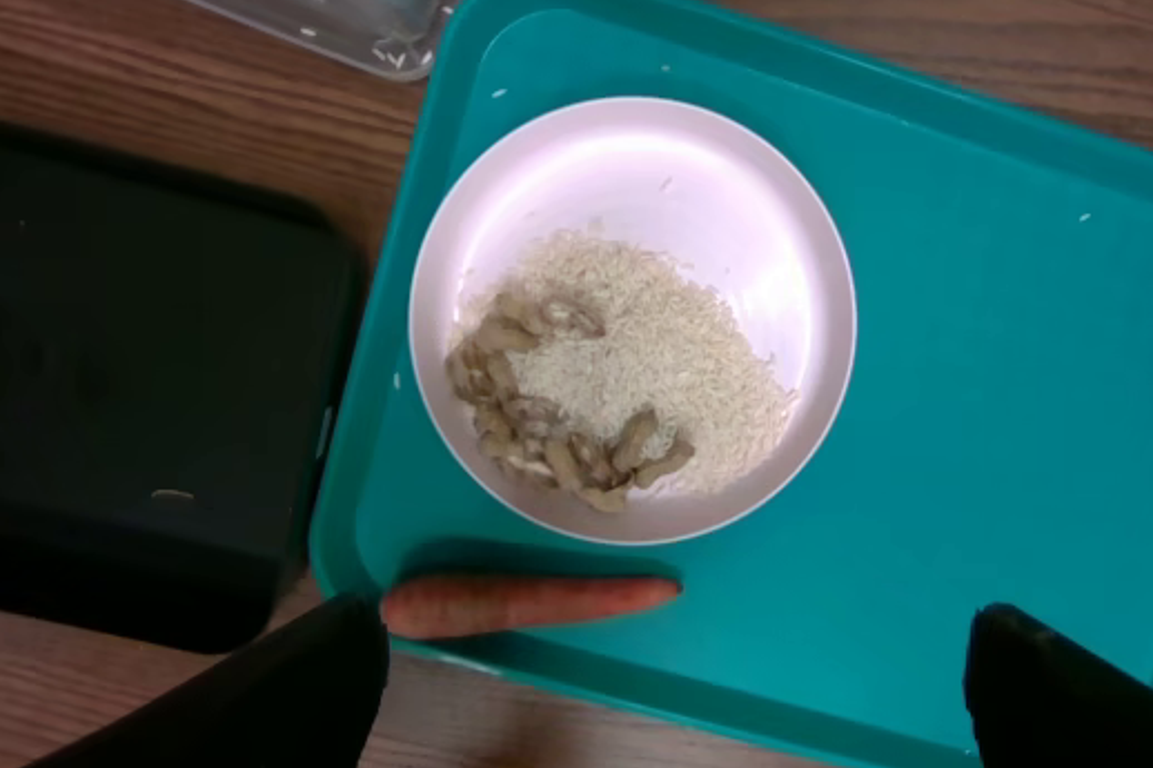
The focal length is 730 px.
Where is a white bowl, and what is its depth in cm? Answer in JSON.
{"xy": [635, 163], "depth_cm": 30.8}
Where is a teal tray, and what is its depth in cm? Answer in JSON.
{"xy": [1100, 288], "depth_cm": 32.9}
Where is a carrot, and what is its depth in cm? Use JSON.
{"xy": [446, 606], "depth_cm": 29.9}
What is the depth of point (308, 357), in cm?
31.2
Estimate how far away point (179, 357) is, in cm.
31.1
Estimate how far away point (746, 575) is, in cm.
33.2
